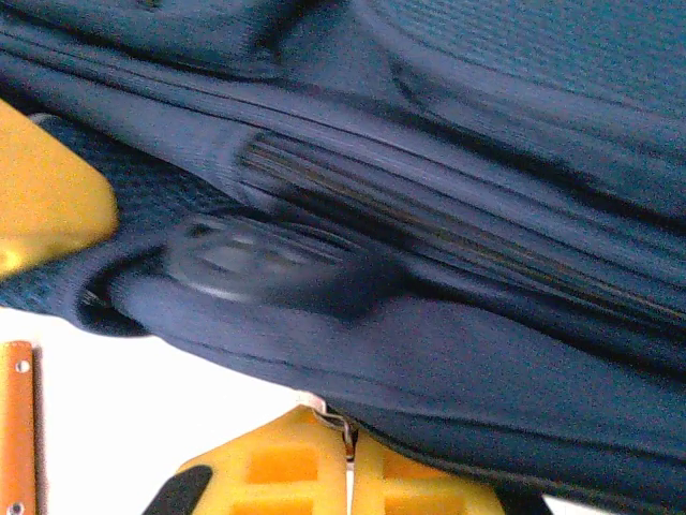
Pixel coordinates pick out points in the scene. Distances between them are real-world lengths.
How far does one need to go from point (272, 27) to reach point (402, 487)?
0.322ft

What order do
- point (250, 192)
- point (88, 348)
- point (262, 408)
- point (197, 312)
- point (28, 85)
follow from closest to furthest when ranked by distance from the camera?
point (197, 312) → point (250, 192) → point (28, 85) → point (262, 408) → point (88, 348)

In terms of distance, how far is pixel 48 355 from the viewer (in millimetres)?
244

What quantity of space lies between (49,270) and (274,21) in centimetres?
7.3

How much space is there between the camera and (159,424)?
0.196 m

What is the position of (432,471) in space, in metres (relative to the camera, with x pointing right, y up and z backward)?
(0.014, -0.033, -0.066)

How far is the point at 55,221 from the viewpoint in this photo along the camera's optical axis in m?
0.082

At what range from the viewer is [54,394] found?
23.4 cm

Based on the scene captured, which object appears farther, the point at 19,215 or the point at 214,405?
the point at 214,405

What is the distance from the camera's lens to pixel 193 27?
100 millimetres

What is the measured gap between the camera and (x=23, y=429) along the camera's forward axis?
0.735ft

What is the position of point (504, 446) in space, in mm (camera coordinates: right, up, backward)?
(23, -27, -60)

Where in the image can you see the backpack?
(429, 354)

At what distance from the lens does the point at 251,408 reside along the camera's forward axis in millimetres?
176

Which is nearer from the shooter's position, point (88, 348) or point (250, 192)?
point (250, 192)

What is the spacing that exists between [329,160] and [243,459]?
5.6 cm

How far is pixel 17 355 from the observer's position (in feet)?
0.781

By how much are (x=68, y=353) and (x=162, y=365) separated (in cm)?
7.6
